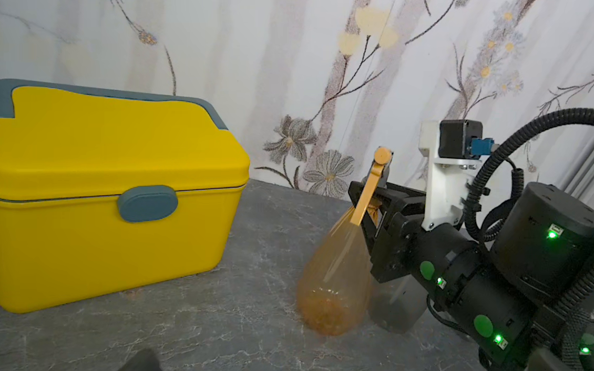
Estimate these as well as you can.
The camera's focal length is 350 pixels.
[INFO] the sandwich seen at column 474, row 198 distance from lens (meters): Not found.
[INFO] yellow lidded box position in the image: column 108, row 197
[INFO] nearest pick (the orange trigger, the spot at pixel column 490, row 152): spot at pixel column 490, row 152
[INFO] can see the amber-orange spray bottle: YES.
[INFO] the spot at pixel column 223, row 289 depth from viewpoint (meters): 0.445
